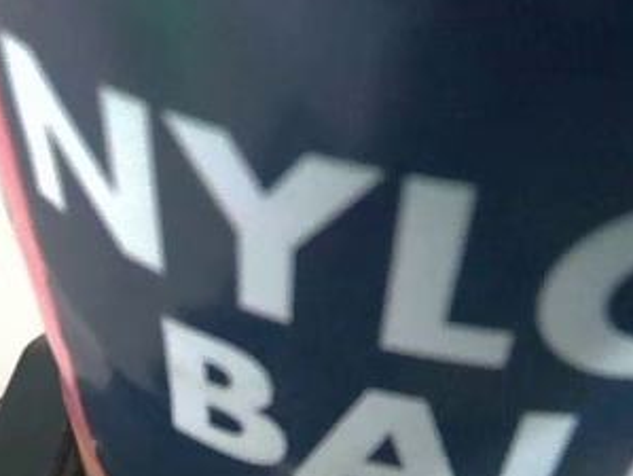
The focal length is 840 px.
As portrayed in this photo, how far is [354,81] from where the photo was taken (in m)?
0.042

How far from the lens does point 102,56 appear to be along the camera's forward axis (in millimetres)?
48

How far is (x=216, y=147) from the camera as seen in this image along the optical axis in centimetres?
4.7

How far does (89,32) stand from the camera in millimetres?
47

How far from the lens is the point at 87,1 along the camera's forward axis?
46mm

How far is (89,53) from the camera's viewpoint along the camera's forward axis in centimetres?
4.8

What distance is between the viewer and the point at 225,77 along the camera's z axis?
0.044 m
